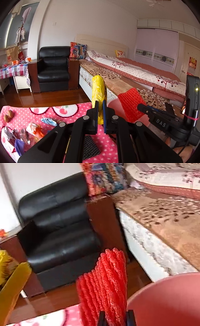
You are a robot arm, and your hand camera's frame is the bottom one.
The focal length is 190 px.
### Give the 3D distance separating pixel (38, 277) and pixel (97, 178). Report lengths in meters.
0.97 m

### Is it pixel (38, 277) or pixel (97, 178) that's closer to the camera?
pixel (38, 277)

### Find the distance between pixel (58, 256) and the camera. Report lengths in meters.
1.33 m

